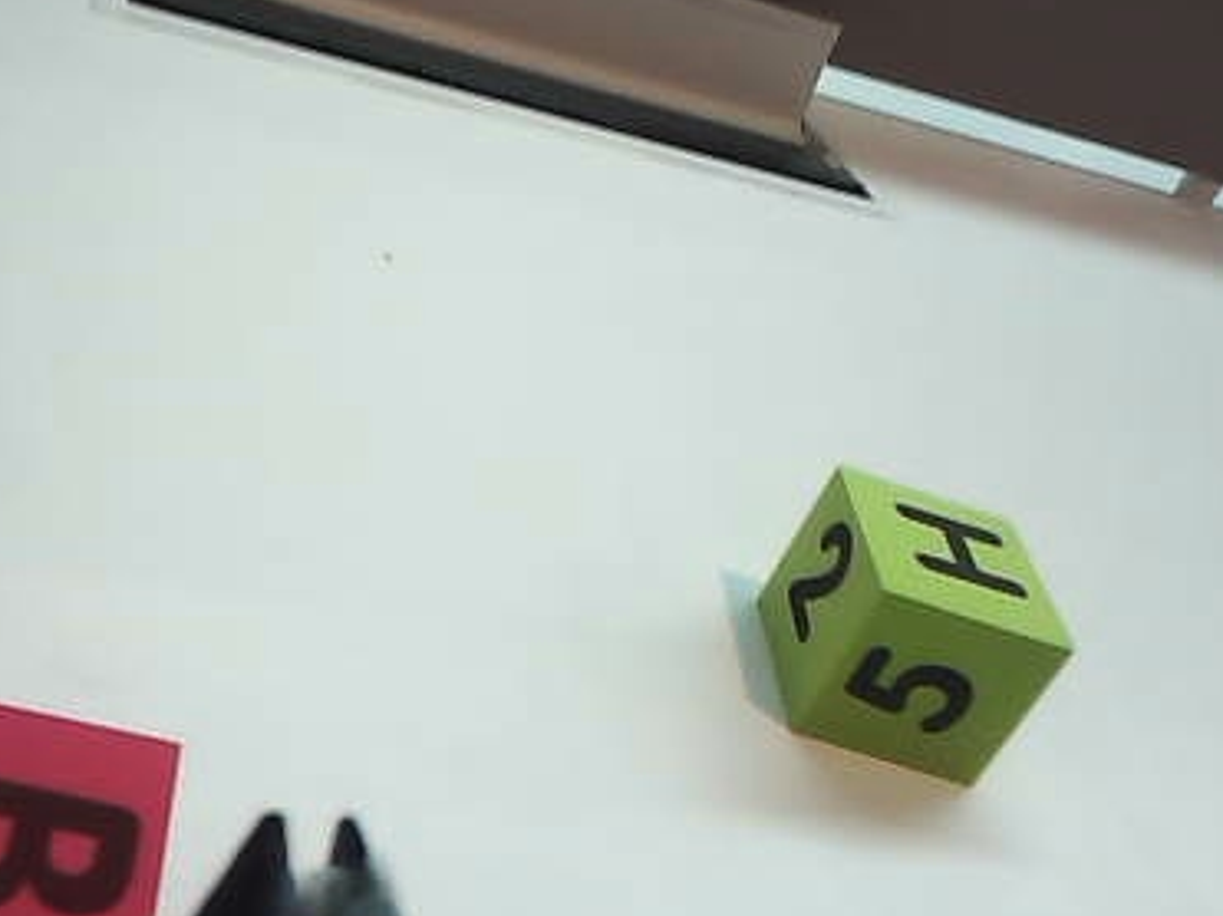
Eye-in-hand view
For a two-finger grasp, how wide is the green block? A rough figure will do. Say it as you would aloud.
Seventy-four millimetres
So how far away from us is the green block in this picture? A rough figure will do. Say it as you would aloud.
Three hundred fifty-seven millimetres
